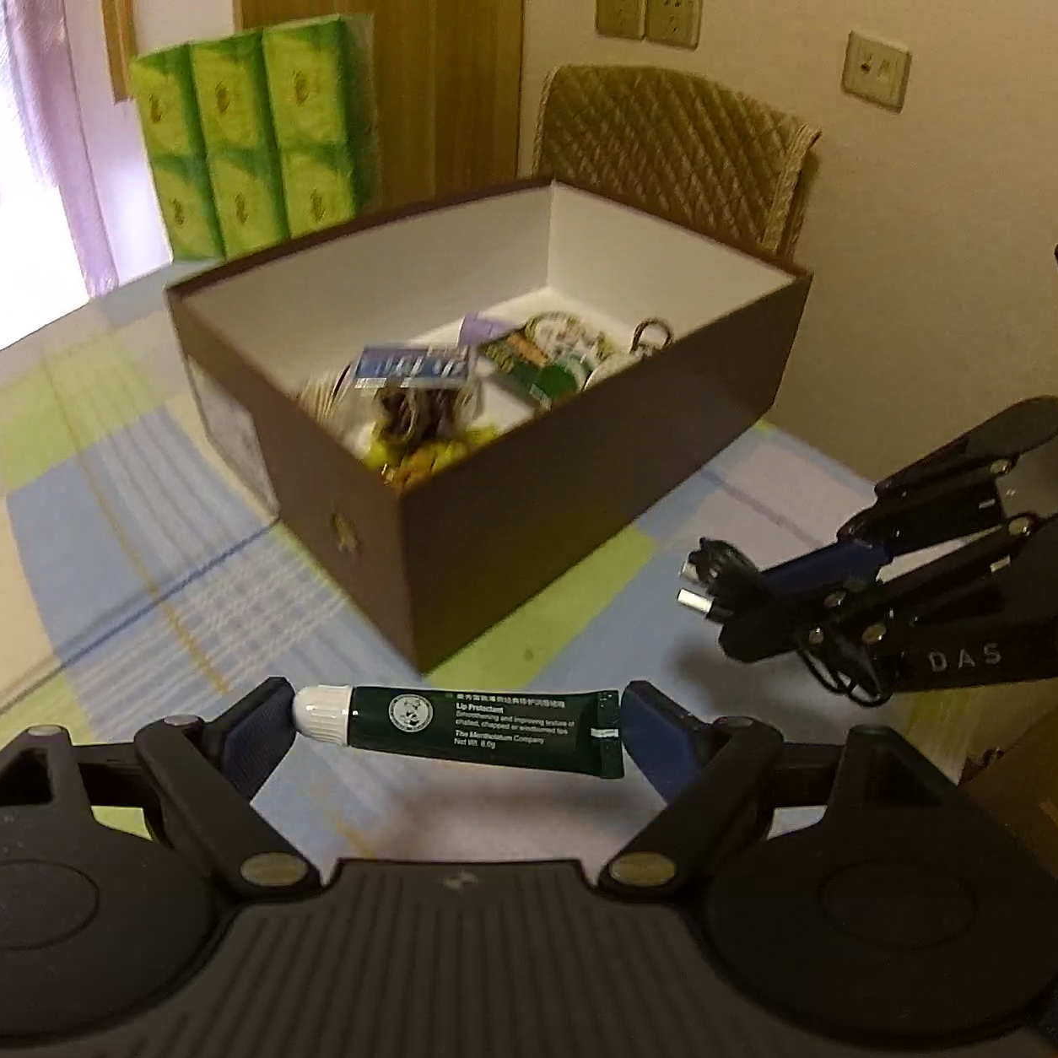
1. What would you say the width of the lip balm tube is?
0.017 m
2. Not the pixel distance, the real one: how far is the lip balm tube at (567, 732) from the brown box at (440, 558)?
0.107 m
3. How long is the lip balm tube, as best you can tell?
0.076 m
